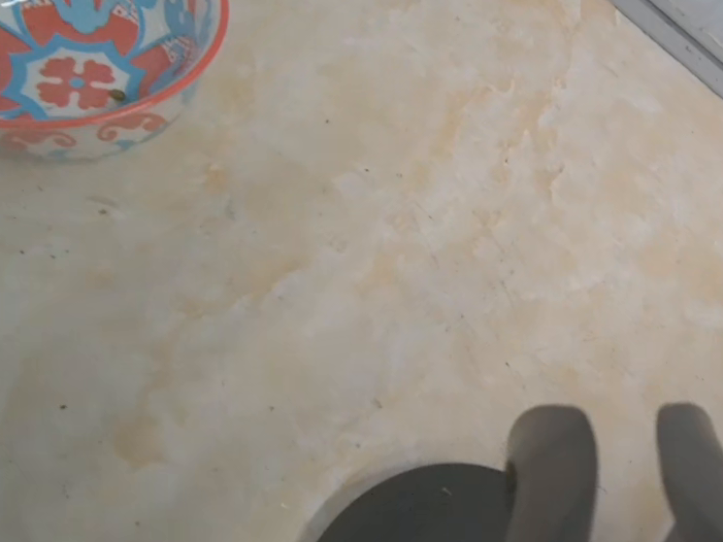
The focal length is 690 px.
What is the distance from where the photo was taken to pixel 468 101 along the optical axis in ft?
1.23

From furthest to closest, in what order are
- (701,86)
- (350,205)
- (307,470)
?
(701,86) → (350,205) → (307,470)

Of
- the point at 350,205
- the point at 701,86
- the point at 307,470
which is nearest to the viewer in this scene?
the point at 307,470

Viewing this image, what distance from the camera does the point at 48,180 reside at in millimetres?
335

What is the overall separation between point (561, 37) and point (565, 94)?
0.04 meters

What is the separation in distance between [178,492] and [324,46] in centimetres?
21.3

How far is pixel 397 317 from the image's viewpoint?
1.024 ft

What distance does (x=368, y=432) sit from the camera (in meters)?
0.29

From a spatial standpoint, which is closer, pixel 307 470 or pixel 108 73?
pixel 307 470

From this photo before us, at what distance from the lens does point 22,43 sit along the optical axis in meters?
0.35

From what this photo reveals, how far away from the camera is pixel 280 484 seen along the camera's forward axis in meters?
0.28

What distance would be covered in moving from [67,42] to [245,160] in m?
0.08

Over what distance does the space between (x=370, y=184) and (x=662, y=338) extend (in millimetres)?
155

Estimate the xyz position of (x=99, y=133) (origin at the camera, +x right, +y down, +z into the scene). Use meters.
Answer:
(-0.084, -0.044, 0.295)

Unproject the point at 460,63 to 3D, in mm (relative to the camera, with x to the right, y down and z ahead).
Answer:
(56, -105, 387)

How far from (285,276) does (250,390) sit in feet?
0.16

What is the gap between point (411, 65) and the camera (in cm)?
38.3

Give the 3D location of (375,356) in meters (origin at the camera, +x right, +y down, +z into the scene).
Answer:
(0.008, 0.034, 0.303)

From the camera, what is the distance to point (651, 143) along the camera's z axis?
37.0 cm

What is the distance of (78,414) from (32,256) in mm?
64

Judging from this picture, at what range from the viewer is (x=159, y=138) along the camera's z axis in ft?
1.14

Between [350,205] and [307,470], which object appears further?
[350,205]

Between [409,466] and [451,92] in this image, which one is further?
[451,92]
